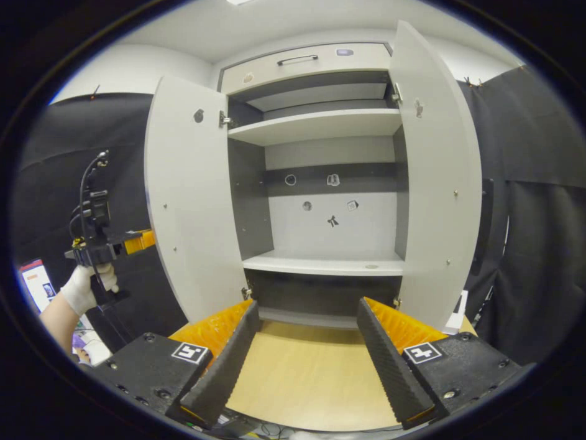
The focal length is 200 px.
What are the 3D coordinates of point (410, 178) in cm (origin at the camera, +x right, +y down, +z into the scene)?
(26.0, -10.7, 38.1)

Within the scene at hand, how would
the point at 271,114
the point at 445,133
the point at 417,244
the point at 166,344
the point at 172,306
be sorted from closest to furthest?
the point at 166,344
the point at 445,133
the point at 417,244
the point at 271,114
the point at 172,306

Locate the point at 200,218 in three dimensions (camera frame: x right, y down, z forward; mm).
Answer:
(-215, -5, 428)

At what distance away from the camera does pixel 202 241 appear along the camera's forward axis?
17.14 inches

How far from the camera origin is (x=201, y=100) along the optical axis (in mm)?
363

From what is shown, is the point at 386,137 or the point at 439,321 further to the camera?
the point at 386,137

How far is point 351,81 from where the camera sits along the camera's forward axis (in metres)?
0.409

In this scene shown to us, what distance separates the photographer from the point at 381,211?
0.674m

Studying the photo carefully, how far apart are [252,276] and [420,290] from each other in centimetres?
53.1

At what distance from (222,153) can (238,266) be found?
1.219 feet

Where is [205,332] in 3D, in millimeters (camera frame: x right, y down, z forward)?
(-53, 74, 92)

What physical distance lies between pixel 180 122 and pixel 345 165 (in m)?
0.550

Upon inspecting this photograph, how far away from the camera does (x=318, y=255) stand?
0.696 m

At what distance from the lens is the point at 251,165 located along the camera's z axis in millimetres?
636

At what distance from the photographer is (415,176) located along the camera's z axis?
34.2 cm

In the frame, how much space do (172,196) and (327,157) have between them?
53.2cm

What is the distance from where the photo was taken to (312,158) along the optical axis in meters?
0.697

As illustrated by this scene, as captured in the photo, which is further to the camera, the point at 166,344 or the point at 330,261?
the point at 330,261

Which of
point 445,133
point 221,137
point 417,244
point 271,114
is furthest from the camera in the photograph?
point 271,114

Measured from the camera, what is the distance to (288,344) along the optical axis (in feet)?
2.050

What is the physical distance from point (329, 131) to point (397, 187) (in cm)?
30.9

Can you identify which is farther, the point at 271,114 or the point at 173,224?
the point at 271,114

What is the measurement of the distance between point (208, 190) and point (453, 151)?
48.2 cm
